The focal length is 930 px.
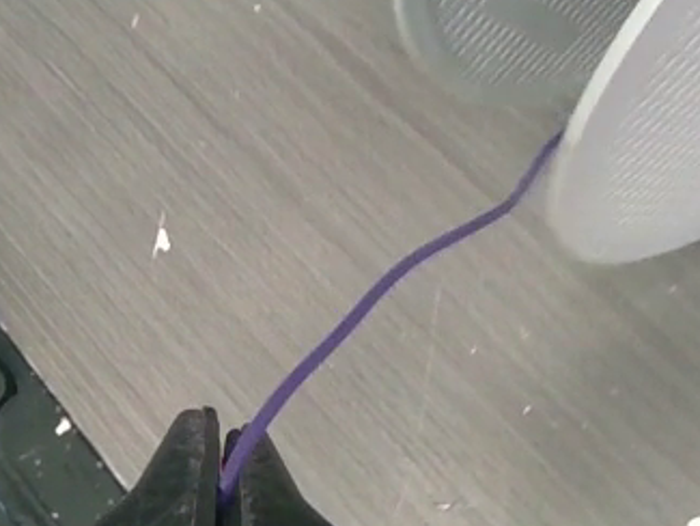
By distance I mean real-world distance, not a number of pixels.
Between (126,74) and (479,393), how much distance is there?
24.9 cm

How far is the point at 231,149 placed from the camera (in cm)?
47.2

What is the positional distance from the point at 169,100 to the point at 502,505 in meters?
0.261

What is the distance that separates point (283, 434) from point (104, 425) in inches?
3.85

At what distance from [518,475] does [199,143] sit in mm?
225

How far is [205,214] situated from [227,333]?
62mm

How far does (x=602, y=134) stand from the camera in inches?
7.46

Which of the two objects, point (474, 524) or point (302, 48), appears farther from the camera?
point (302, 48)

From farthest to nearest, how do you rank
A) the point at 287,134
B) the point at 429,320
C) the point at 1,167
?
the point at 1,167
the point at 287,134
the point at 429,320

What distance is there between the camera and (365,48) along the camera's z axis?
46.2 cm

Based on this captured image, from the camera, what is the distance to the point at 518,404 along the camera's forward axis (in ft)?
1.373

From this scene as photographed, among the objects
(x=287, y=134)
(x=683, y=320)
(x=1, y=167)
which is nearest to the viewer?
(x=683, y=320)

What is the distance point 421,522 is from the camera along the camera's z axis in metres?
0.421

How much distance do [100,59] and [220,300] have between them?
15.3cm

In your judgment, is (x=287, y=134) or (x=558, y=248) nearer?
(x=558, y=248)

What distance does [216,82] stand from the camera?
0.480 metres

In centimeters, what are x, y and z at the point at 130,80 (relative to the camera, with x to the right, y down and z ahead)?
(-11.8, -9.7, 49.4)

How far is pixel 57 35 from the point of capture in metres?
0.510

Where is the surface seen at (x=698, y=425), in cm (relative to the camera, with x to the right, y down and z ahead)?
(14.3, 6.8, 39.9)

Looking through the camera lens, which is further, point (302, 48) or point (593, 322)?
point (302, 48)

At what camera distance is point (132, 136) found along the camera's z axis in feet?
1.603

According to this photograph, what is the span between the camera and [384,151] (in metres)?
0.451

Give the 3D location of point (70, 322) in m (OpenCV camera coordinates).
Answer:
(-0.149, 0.031, 0.482)
